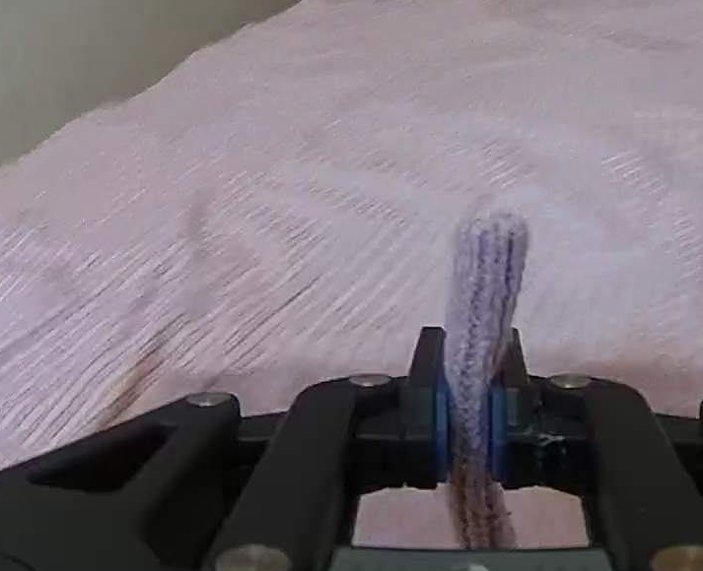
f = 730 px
nearest pick (the point at [449, 201], the point at [141, 47]) = the point at [449, 201]
camera range to the point at [374, 258] = 51 cm
measured distance the point at [446, 160] to the point at [141, 47] = 228 cm
camera-to-point at [549, 76] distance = 83 cm
distance camera to the point at [336, 41] = 114 cm
the point at [446, 160] depth (from camera) = 64 cm
lens-to-point at [577, 144] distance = 62 cm
direct distance the point at [449, 201]–the point at [549, 76] = 36 cm
